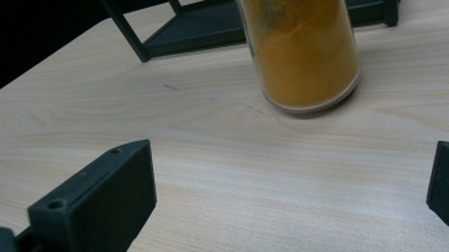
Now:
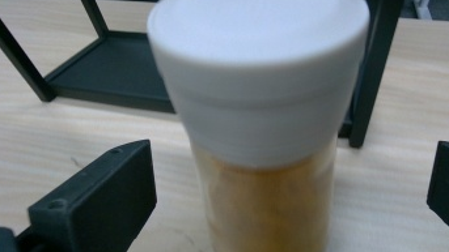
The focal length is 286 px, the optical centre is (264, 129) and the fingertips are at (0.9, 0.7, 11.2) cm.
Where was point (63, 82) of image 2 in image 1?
[155, 43]
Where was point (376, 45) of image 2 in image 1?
out of view
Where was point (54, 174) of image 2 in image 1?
[154, 95]
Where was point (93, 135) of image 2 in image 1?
[177, 70]
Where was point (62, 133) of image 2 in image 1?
[156, 74]
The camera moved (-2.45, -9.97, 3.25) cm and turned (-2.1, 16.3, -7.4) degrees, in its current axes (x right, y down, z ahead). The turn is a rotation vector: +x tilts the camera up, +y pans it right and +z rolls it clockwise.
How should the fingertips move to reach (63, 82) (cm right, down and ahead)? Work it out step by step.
In image 1: (155, 43)
Lens distortion: small
Corrected for the turn = (155, 43) rotated by (2.1, -16.3, 7.4) degrees = (61, -6)
Parallax in y = -6 − 82 = -88 px
Pixels from centre = -6 − 129 = -135 px
Depth = (focal length × move down − pixels from centre × move ahead) / parallax = (286 × (-9.97) − (-135) × 3.25) / (-88) = (-2851.42 − (-438.75)) / (-88) = -2412.67 / (-88) = 27.4 cm
Right of the camera ≈ -19.5 cm
Down from the camera ≈ -4.5 cm
Offset = (right, down, depth) − fingertips = (-19.5, -4.5, 27.4) − (0.9, 0.7, 11.2) = (-20.4, -5.2, 16.2) cm
Between the fingers? no
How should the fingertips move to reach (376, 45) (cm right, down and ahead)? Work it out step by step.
In image 1: out of view, so can't triangulate
Depth by eye ≈ 16.5 cm
Right of the camera = (x − centre x) × depth / focal length = (376 − 264) × 16.5 / 286 = 6.5 cm
Down from the camera = (y − centre y) × depth / focal length = (45 − 129) × 16.5 / 286 = -4.8 cm
Offset = (right, down, depth) − fingertips = (6.5, -4.8, 16.5) − (0.9, 0.7, 11.2) = (5.6, -5.5, 5.3) cm
Between the fingers? no
